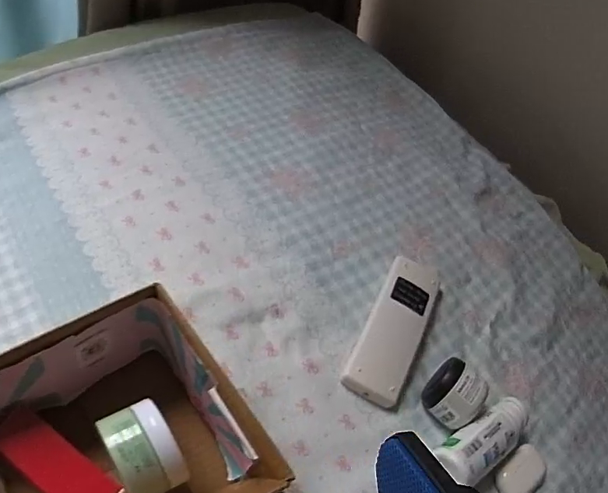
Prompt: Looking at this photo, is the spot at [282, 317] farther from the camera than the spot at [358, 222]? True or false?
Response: False.

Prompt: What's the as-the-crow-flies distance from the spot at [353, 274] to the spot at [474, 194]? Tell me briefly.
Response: Around 24.3 cm.

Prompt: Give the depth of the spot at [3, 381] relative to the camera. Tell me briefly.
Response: 28.7 cm or so.

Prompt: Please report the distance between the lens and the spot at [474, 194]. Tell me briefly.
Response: I'd say 62.9 cm.

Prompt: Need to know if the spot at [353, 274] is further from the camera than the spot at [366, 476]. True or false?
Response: True.

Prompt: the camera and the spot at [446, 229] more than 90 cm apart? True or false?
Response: False.

